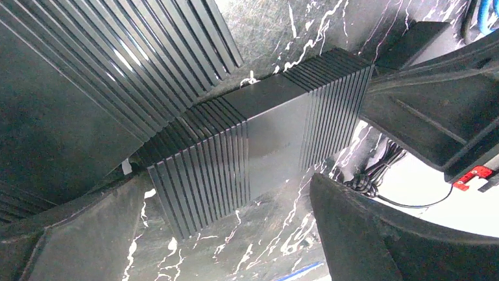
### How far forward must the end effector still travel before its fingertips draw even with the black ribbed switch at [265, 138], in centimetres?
1.5 centimetres

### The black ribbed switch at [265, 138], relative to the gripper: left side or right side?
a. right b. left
a

